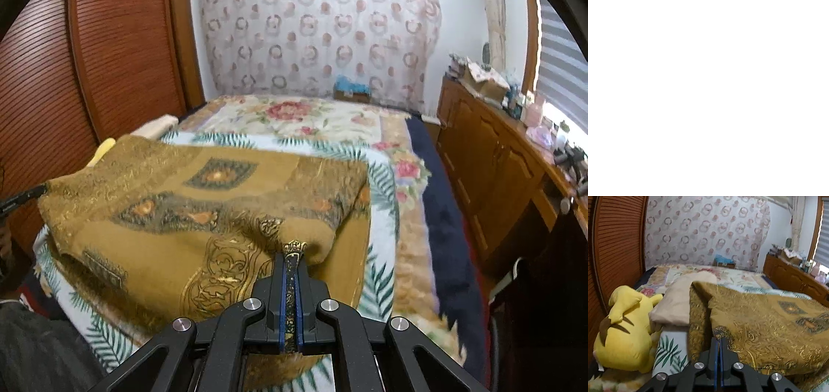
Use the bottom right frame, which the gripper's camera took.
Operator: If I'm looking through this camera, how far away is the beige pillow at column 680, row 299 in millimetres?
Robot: 313 mm
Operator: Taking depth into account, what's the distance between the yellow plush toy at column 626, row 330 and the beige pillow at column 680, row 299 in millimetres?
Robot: 233 mm
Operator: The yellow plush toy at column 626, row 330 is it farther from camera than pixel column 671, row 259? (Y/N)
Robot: N
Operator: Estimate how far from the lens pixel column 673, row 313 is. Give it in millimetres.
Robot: 263 mm
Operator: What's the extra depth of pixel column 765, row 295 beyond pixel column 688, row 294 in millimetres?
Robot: 93 mm
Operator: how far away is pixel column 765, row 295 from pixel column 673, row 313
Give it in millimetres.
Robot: 342 mm
